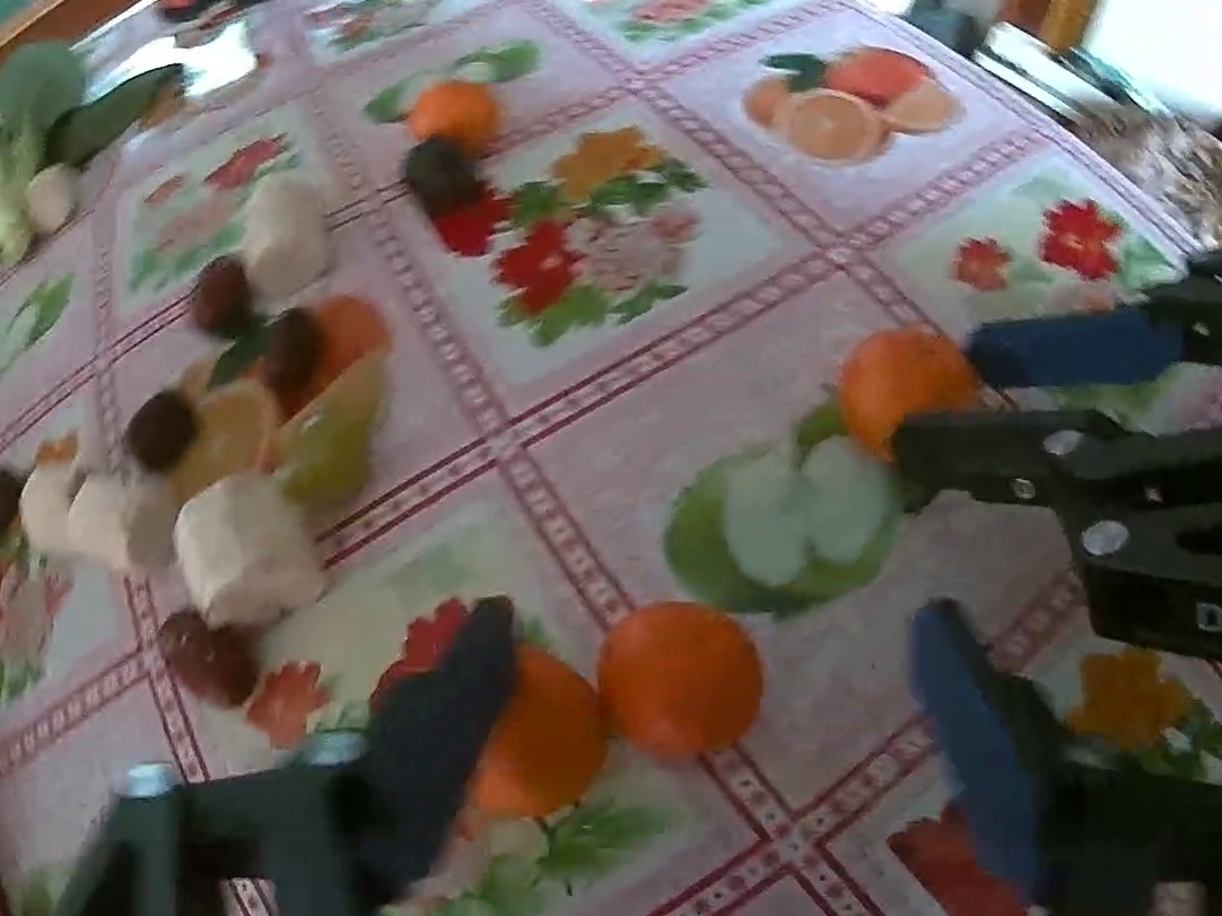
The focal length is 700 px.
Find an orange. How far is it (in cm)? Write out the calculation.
Position in the image: (675, 671)
Edges: (599, 681), (761, 681)
Size in the image = 761 - 599 = 162 px
Actual size: about 3.2 cm
Distance from the camera = focal length * actual size / size in the image = 700 * 3.2 / 162 = 13.8 cm
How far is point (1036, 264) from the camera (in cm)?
21.3
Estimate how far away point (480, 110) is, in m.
0.220
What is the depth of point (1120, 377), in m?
0.147
